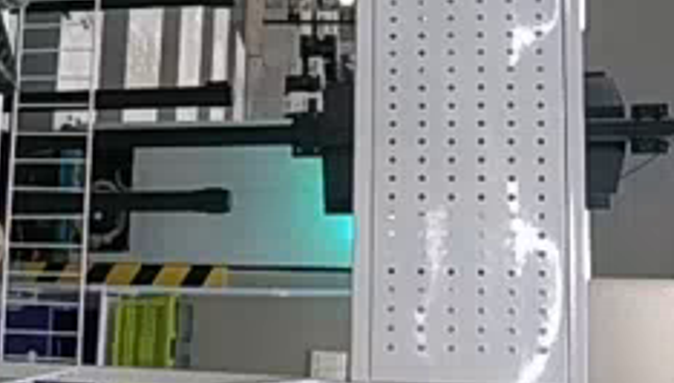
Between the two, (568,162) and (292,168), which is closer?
(568,162)

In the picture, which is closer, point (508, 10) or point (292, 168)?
point (508, 10)

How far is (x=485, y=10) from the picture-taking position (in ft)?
1.908

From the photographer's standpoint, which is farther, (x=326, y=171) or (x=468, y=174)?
(x=326, y=171)

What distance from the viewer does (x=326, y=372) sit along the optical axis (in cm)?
210.2

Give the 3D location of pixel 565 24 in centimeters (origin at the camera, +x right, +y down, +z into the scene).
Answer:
(19.6, -14.3, 58.1)

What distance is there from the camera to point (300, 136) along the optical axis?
1.502 m

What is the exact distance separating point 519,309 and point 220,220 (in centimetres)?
185.2

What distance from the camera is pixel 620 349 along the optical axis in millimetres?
2090

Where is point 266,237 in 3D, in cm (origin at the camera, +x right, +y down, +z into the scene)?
(-26.1, 16.9, 226.5)

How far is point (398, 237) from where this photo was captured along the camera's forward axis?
1.777 ft

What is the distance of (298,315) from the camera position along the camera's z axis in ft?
7.102

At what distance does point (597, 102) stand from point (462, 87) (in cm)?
110.7

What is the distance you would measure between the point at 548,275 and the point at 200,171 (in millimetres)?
1940

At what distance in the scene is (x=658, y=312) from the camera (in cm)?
211.6

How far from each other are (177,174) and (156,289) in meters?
0.612

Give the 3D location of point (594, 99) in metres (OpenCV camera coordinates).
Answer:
(0.595, -0.211, 1.558)

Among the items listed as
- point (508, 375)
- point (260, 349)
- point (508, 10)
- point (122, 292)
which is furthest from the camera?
point (260, 349)

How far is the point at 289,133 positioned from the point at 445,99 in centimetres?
96.8

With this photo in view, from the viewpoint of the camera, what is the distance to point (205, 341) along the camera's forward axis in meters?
2.155

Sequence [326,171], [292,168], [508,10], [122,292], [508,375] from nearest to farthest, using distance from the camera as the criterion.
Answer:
[508,375] → [508,10] → [326,171] → [122,292] → [292,168]

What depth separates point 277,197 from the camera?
2301mm

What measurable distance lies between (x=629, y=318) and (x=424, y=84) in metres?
1.845
